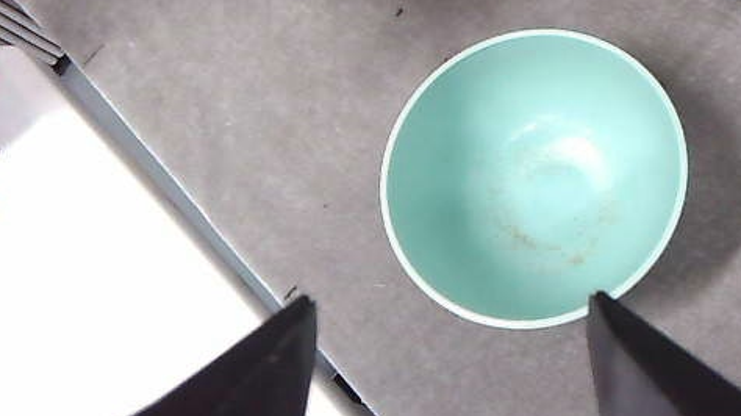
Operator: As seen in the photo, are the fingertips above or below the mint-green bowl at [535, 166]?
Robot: below
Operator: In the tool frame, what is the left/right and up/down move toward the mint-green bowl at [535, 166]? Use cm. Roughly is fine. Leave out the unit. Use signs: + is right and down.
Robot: (+4, +5)
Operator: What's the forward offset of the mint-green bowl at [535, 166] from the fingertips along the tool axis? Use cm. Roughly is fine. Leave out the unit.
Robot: 20
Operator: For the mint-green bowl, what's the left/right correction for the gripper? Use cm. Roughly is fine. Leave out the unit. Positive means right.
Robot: +4
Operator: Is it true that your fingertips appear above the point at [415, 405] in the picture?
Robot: yes
